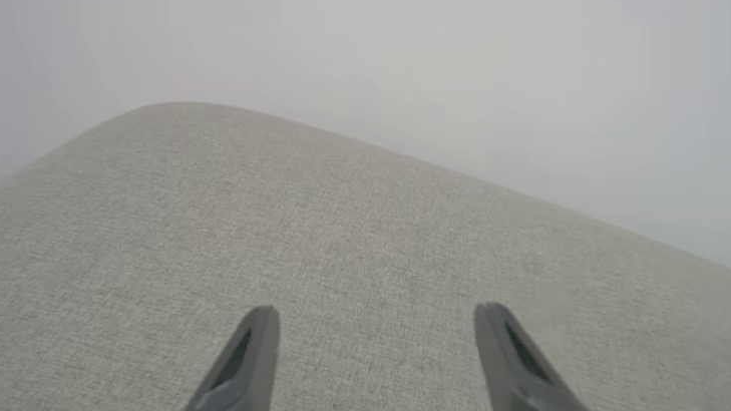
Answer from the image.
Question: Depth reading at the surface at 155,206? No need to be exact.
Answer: 30 cm

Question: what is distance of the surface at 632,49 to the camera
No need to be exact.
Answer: 49 cm

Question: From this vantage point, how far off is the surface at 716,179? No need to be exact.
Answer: 53 cm

